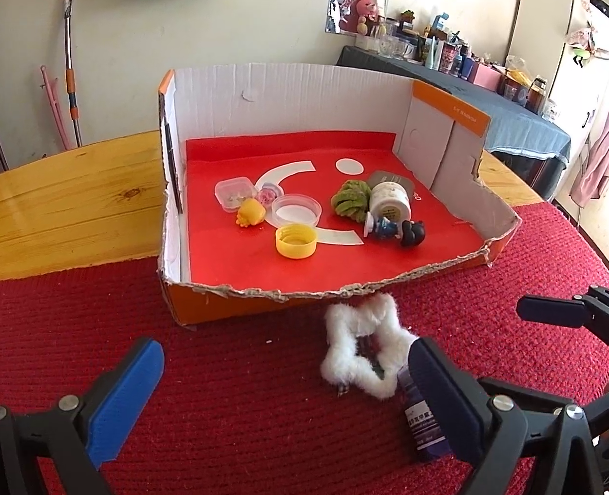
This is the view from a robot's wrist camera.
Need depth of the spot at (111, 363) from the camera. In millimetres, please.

143 millimetres

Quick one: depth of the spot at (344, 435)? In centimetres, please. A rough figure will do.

14 centimetres

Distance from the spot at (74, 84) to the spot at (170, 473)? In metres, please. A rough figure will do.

1.27 metres

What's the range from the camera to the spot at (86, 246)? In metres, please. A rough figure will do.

0.21 metres

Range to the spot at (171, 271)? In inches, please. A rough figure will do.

6 inches

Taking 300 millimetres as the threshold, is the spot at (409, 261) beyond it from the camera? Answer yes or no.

no

